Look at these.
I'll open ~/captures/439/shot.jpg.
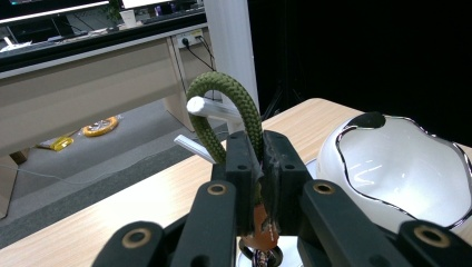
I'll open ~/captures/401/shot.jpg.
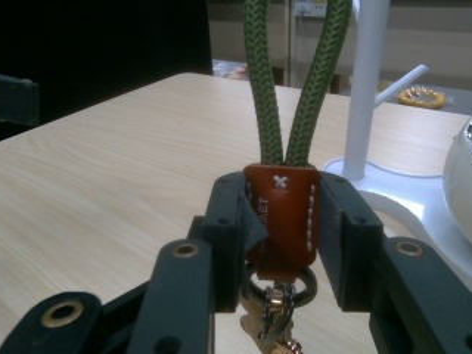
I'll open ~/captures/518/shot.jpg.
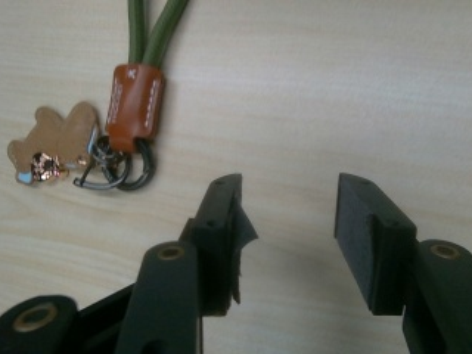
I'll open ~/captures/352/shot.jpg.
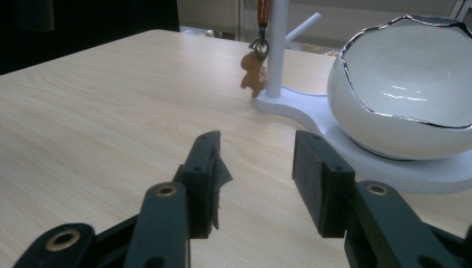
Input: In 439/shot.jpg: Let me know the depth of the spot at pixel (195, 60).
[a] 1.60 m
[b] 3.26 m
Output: [a] 1.60 m
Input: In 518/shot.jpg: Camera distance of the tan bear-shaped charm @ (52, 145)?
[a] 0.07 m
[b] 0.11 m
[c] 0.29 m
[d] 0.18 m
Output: [d] 0.18 m
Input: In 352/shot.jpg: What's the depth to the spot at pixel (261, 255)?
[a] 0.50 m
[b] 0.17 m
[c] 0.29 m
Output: [b] 0.17 m
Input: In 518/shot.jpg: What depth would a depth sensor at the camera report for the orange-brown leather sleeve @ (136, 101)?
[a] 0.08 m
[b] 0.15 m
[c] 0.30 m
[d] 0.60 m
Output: [b] 0.15 m
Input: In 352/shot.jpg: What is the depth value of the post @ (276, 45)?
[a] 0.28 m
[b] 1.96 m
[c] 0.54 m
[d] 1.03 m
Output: [a] 0.28 m
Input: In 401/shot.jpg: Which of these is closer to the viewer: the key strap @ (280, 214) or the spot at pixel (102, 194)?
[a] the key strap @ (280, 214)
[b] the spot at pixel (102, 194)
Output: [a] the key strap @ (280, 214)
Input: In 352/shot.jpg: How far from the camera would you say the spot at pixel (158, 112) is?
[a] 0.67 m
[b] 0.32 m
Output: [b] 0.32 m
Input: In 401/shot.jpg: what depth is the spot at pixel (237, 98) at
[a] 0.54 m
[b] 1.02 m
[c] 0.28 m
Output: [a] 0.54 m
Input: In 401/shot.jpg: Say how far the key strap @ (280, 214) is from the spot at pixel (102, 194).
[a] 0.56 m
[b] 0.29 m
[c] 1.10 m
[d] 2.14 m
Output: [b] 0.29 m
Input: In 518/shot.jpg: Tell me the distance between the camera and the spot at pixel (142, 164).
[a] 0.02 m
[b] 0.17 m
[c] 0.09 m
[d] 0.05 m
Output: [b] 0.17 m
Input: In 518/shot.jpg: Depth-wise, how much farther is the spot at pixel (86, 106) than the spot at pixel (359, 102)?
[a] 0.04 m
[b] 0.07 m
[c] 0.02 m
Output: [a] 0.04 m
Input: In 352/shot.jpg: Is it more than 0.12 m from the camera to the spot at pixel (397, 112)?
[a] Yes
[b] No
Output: [a] Yes
